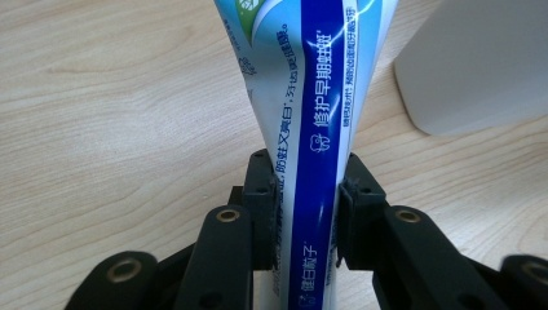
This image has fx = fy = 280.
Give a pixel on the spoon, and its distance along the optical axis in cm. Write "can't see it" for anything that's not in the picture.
can't see it
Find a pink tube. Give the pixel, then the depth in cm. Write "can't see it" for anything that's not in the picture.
can't see it
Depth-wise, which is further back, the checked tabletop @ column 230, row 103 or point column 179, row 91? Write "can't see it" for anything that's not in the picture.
can't see it
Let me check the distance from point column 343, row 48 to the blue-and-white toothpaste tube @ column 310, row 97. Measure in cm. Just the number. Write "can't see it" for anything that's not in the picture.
1.5
